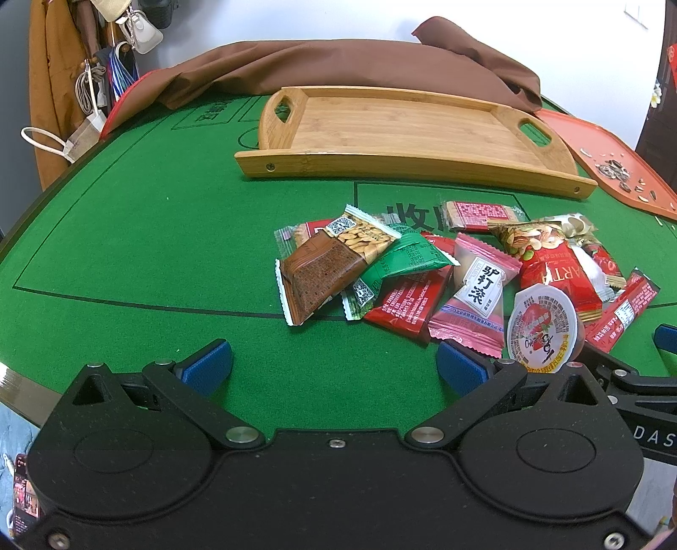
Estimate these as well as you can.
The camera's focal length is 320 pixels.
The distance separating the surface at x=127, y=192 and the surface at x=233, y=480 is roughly 333 millimetres.
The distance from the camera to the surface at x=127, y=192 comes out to 279 millimetres.
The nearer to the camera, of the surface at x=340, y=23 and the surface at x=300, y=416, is the surface at x=300, y=416.
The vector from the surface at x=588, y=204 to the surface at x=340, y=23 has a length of 928 millimetres.
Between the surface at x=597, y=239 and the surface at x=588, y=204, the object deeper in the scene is the surface at x=588, y=204.
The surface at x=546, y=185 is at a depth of 266 millimetres.
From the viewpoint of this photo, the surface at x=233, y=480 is 45 millimetres away.
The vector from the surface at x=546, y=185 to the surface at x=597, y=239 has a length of 78 millimetres.
